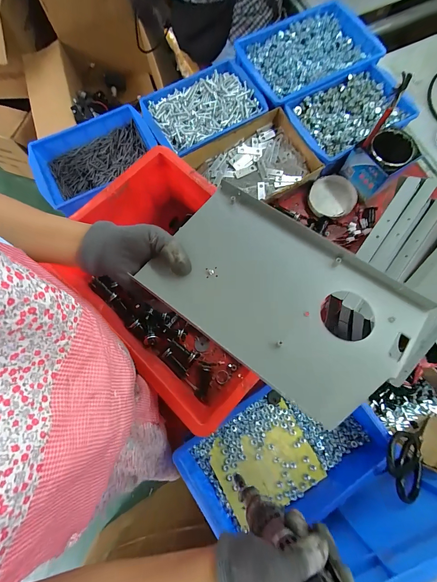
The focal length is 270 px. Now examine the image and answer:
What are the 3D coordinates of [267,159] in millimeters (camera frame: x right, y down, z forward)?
(114, -307, 636)

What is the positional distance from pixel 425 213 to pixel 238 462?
521 millimetres

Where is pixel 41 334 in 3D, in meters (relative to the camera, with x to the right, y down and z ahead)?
(-0.110, 0.027, 0.169)

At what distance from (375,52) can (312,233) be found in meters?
0.651

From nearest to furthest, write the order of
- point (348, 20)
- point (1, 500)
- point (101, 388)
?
point (1, 500)
point (101, 388)
point (348, 20)

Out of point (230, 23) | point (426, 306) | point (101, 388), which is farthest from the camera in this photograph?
point (230, 23)

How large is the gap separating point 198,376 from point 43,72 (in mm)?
1444

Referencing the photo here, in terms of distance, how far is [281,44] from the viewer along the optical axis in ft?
2.190

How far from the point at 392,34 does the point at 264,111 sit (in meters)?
0.629

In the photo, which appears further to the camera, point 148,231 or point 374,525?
point 374,525

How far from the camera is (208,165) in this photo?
2.046 feet

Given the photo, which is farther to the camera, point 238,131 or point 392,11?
point 392,11

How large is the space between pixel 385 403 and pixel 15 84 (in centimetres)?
179.8

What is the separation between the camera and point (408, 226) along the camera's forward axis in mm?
435

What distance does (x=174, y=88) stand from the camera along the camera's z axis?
63.2 cm

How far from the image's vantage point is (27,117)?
124.6cm

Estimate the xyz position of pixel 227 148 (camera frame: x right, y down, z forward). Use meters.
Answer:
(0.022, -0.327, 0.625)

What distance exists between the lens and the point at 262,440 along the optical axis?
0.477m

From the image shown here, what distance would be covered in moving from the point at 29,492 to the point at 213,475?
1.278ft

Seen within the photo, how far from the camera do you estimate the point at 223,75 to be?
2.130 feet

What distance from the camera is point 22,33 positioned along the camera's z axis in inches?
42.27

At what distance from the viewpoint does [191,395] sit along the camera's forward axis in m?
0.507

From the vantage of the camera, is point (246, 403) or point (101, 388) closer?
point (101, 388)
